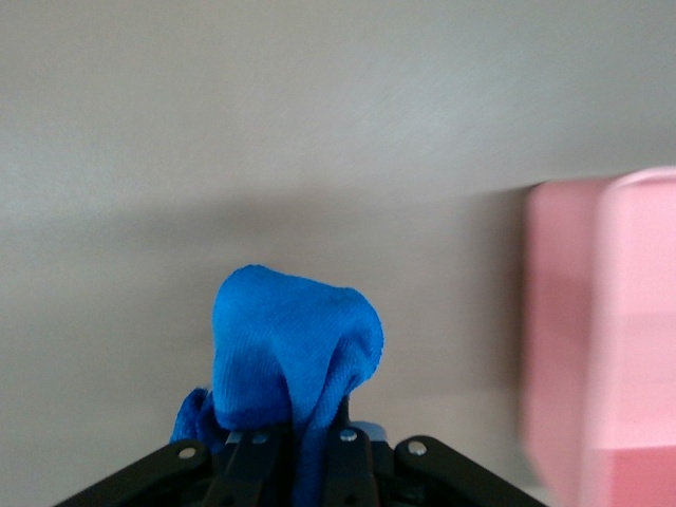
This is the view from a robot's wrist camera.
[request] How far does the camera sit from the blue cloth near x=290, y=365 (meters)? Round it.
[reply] Relative to the camera, the blue cloth near x=290, y=365 sits at a depth of 0.15 m.
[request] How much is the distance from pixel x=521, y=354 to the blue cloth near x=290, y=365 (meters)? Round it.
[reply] The distance separating pixel x=521, y=354 and the blue cloth near x=290, y=365 is roughly 0.21 m.
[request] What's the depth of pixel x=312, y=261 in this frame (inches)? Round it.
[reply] Pixel x=312, y=261 appears at a camera distance of 11 in.
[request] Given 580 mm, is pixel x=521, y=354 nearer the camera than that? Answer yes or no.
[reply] Yes.
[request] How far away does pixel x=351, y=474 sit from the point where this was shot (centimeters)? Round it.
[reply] The range from the camera to pixel x=351, y=474 is 9 cm.
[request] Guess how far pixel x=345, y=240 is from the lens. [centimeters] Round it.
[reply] Pixel x=345, y=240 sits 27 cm from the camera.
